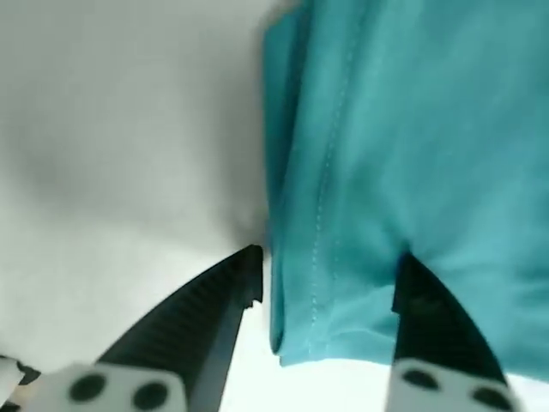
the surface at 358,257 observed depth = 11 cm
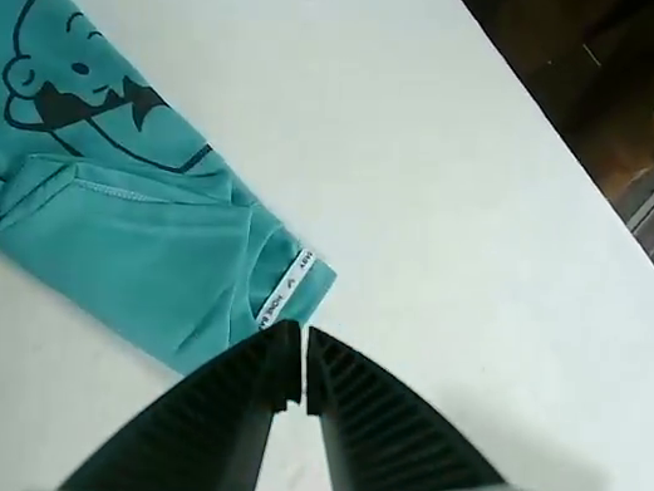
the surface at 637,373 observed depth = 42 cm
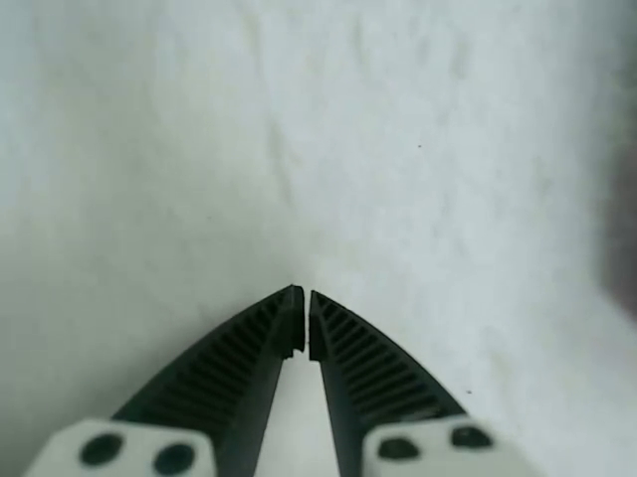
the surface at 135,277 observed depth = 13 cm
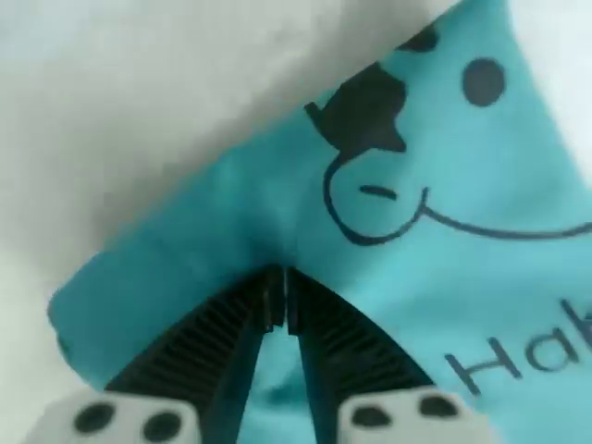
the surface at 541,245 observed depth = 13 cm
